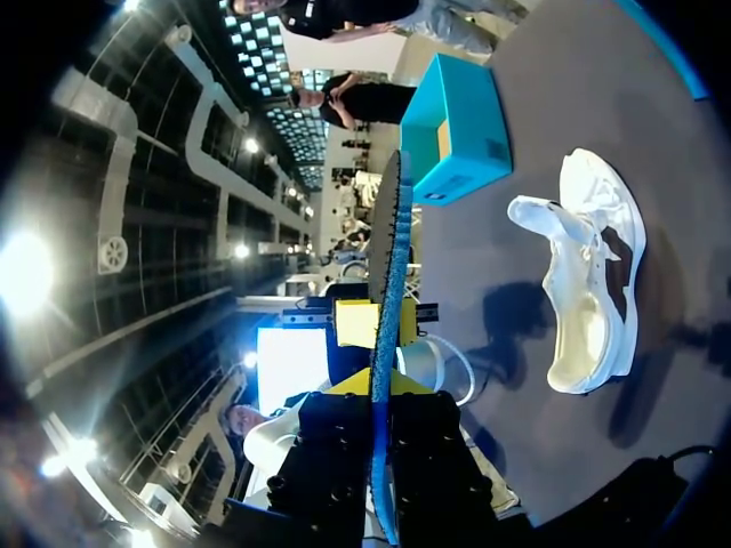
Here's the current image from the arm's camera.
Of the two, the spot at pixel (230, 451) and the spot at pixel (291, 103), which one is farther back? -> the spot at pixel (230, 451)
Of the two, the spot at pixel (498, 414) and the spot at pixel (225, 169), which one is farther back? -> the spot at pixel (225, 169)
Of the two, the spot at pixel (233, 362) and the spot at pixel (296, 259), which one is farther back? -> the spot at pixel (296, 259)
Depth reading at the spot at pixel (488, 433)? -> approximately 0.44 meters
How far is the spot at pixel (291, 103) away from the spot at pixel (233, 362)? -> approximately 6.31 meters
